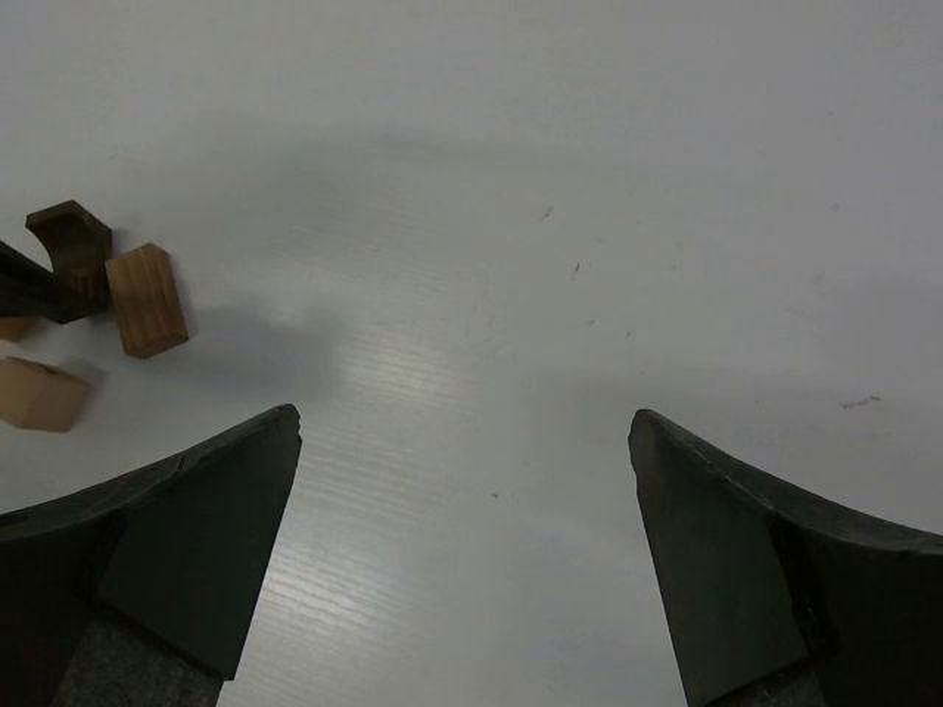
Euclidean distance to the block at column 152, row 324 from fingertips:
9.5 in.
